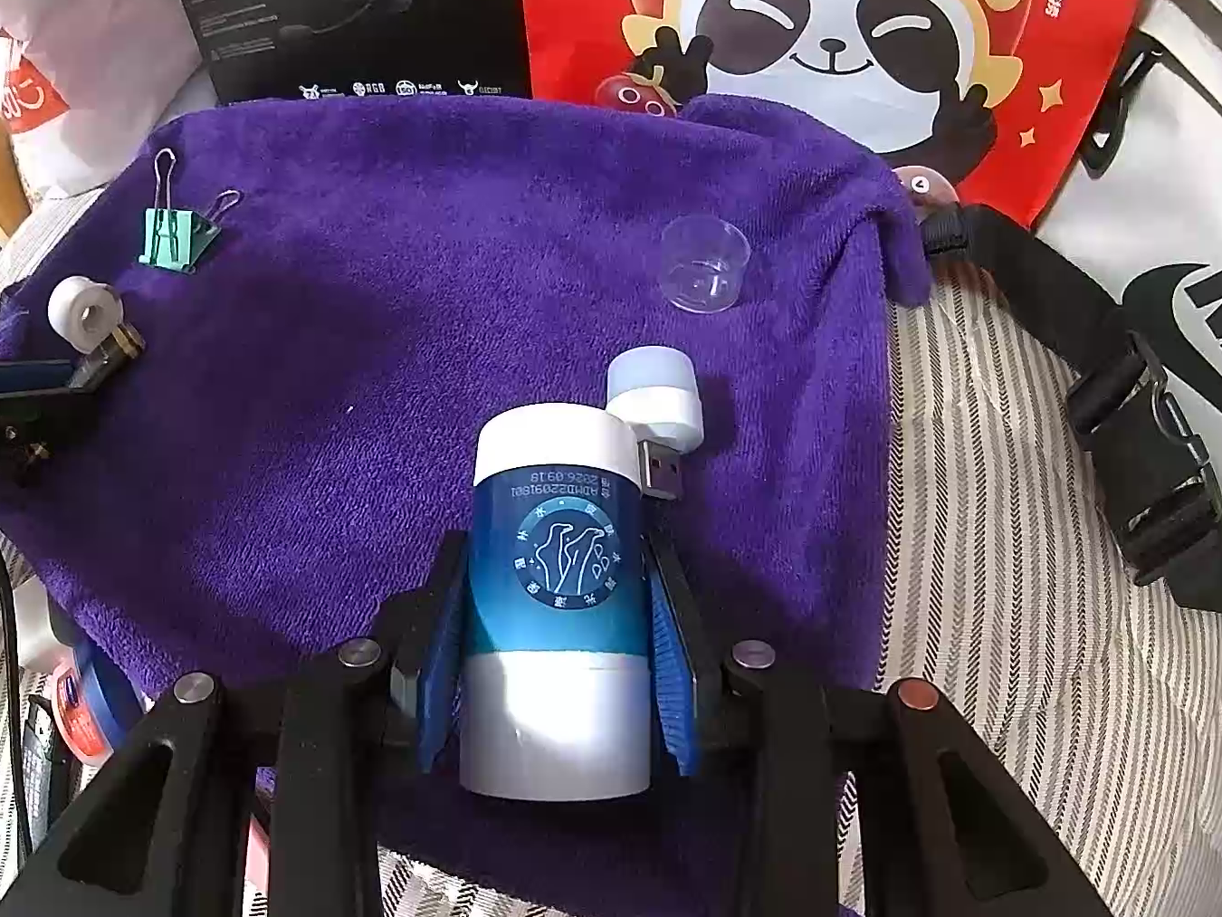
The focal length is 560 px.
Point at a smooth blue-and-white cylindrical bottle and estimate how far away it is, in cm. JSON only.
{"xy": [558, 630], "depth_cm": 8.9}
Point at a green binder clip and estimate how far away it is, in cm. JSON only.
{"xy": [176, 234], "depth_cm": 19.1}
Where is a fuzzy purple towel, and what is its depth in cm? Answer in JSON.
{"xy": [422, 266], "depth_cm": 18.3}
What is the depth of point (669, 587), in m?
0.10
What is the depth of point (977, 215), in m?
0.16
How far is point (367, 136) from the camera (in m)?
0.20
